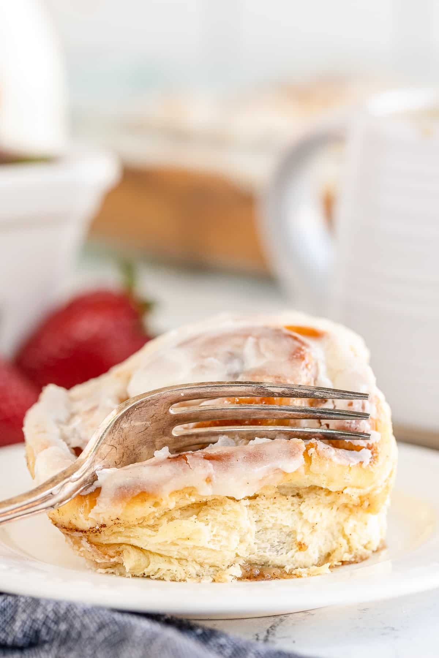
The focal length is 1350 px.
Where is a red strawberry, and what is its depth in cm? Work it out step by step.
Pixel: (83, 339)
Edges: (22, 371), (141, 309)
Size in the image = sqrt((141 - 22)^2 + (371 - 309)^2) = 134 px
True size ≈ 4.3 cm
Depth = focal length * true size / size in the image = 1350 * 4.3 / 134 = 43.3 cm
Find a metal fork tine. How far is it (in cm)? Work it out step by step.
Pixel: (256, 391)
Edges: (157, 391), (366, 393)
Size in the image = sqrt((366 - 157)^2 + (393 - 391)^2) = 209 px
True size ≈ 4.6 cm
Depth = focal length * true size / size in the image = 1350 * 4.6 / 209 = 29.7 cm
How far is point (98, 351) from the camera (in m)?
0.43
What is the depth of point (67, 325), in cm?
44.2
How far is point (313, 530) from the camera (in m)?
0.30
